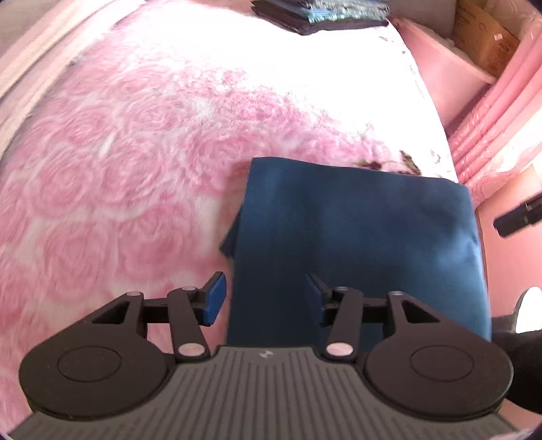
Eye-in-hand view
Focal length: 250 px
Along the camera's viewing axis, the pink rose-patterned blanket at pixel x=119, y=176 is 30.5 centimetres out.
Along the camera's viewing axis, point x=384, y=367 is 5.0 centimetres out.
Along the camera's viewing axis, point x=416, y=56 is 66.4 centimetres out.
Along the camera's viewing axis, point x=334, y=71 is 41.1 centimetres out.
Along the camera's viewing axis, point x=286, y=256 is 24.6 centimetres out.
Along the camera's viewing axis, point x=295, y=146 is 32.4 centimetres out.
